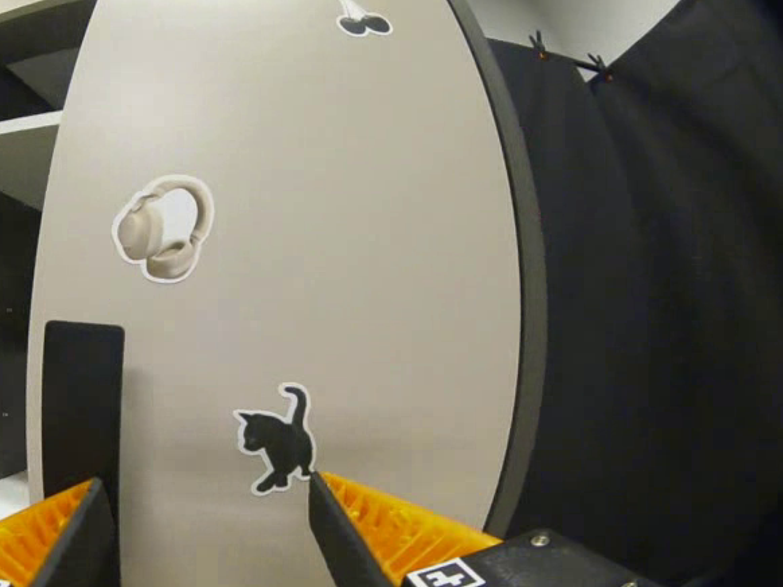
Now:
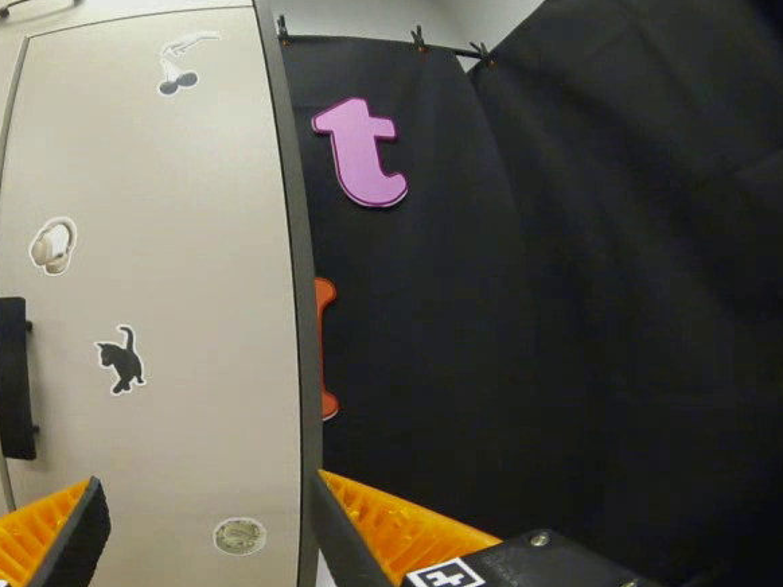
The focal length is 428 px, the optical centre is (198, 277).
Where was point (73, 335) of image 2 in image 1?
[204, 377]
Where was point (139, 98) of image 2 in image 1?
[319, 36]
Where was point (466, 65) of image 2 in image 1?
[585, 77]
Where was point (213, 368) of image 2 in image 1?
[419, 437]
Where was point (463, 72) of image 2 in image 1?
[583, 84]
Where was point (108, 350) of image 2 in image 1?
[261, 405]
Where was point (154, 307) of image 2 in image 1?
[344, 341]
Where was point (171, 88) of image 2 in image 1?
[357, 27]
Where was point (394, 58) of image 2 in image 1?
[518, 63]
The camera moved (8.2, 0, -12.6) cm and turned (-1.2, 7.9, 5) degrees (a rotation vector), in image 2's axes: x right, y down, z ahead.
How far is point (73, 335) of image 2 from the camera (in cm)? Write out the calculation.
Match in image 1: (204, 377)
Lens distortion: too large to triangulate
Depth ≈ 33.8 cm
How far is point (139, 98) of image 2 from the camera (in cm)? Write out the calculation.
Match in image 1: (319, 36)
Lens distortion: too large to triangulate
Depth ≈ 36.9 cm
